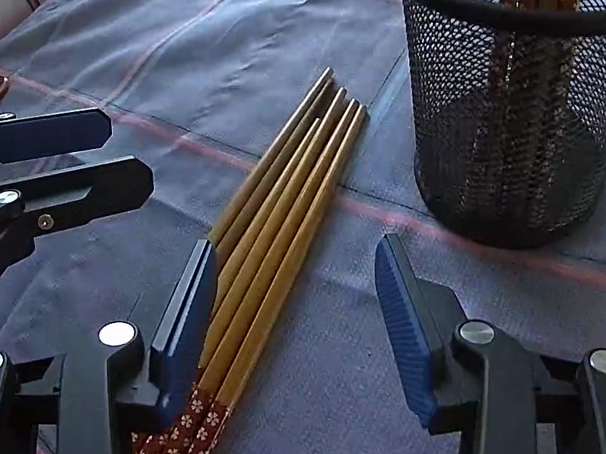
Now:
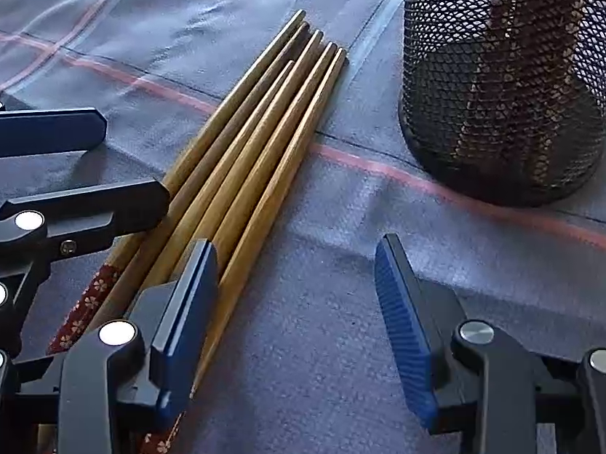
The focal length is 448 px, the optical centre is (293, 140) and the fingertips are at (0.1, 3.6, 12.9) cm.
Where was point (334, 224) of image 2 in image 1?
[355, 269]
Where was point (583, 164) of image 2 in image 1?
[578, 209]
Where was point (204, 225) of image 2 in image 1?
[243, 275]
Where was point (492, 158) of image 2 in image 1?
[494, 206]
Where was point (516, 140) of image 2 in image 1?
[515, 191]
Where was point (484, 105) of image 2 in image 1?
[484, 161]
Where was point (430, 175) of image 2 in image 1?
[440, 223]
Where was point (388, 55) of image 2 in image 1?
[405, 109]
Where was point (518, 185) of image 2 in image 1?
[517, 231]
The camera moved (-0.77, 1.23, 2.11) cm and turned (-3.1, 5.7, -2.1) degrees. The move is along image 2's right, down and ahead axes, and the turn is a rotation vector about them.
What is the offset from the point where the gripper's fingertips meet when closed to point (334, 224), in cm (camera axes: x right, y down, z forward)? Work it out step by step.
In image 1: (355, 269)
Lens distortion: small
With the camera's turn undone = (355, 269) rotated by (3.1, -5.7, 2.1) degrees = (305, 244)
Shift in x = 305 − 334 = -29 px
Pixels from centre = 305 − 293 = 12 px
Depth = (focal length × move right − pixels from centre × move ahead) ÷ shift = (448 × (-0.77) − 12 × 2.11) ÷ (-29) = (-344.96 − 25.32) ÷ (-29) = -370.28 ÷ (-29) = 12.8 cm
Right of the camera = (x − centre x) × depth ÷ focal length = (334 − 293) × 12.8 ÷ 448 = 1.2 cm
Down from the camera = (y − centre y) × depth ÷ focal length = (224 − 140) × 12.8 ÷ 448 = 2.4 cm
Offset = (right, down, depth) − fingertips = (1.2, 2.4, 12.8) − (0.1, 3.6, 12.9) = (1.1, -1.2, -0.1) cm
Between the fingers? maybe
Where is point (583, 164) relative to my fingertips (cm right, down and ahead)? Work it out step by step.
In image 1: (578, 209)
Lens distortion: noticeable, but triangulation still works here
With the camera's turn undone = (578, 209) rotated by (3.1, -5.7, 2.1) degrees = (515, 190)
Shift in x = 515 − 583 = -68 px
Pixels from centre = 515 − 293 = 222 px
Depth = (focal length × move right − pixels from centre × move ahead) ÷ shift = (448 × (-0.77) − 222 × 2.11) ÷ (-68) = (-344.96 − 468.42) ÷ (-68) = -813.38 ÷ (-68) = 12.0 cm
Right of the camera ≈ 9.1 cm
Down from the camera ≈ 0.7 cm
Offset = (right, down, depth) − fingertips = (9.1, 0.7, 12.0) − (0.1, 3.6, 12.9) = (9.0, -2.9, -0.9) cm
Between the fingers? no
